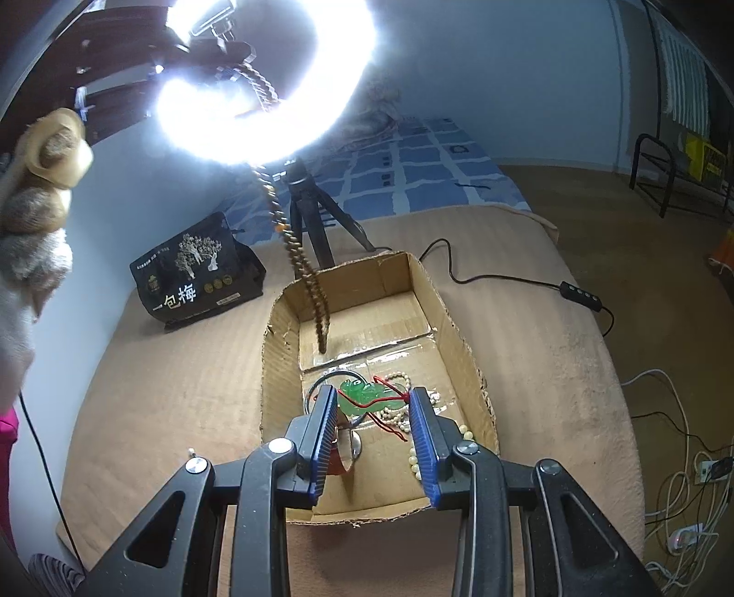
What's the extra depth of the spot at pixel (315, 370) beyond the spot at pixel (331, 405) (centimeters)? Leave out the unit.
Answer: 20.2
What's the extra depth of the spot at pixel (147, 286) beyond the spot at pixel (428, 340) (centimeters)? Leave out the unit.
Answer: 8.8
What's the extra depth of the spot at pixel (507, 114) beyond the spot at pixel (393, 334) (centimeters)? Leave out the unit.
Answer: 77.5
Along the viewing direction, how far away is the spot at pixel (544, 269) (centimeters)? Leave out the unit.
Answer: 33.3
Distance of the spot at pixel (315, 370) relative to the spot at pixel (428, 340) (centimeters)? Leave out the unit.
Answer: 12.9
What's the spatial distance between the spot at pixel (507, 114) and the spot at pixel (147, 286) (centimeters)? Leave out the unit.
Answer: 170.4
